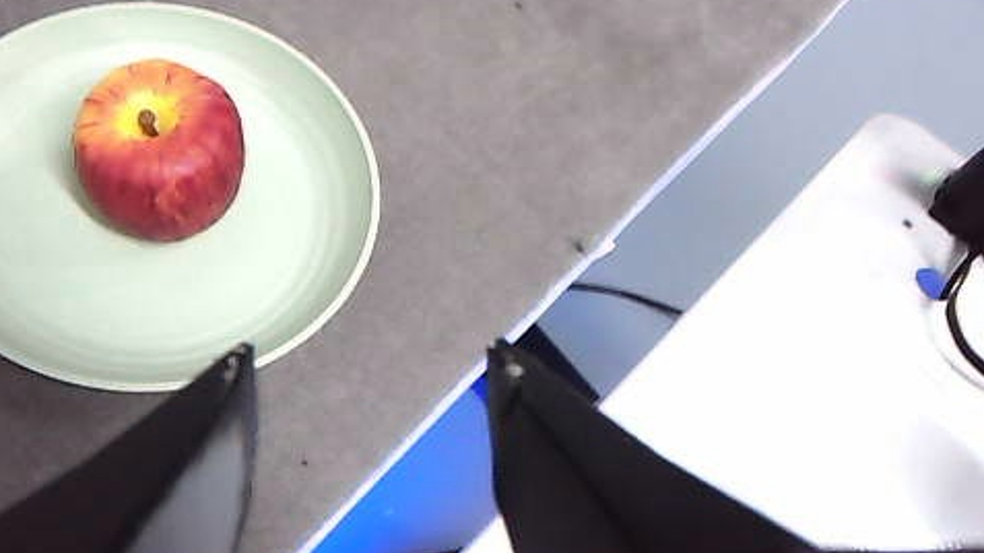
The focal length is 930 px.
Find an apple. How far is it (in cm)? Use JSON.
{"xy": [157, 131], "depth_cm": 37.1}
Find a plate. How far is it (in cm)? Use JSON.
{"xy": [79, 302], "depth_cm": 38.6}
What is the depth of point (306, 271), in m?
0.410
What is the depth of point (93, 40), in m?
0.443
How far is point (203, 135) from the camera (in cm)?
37.1
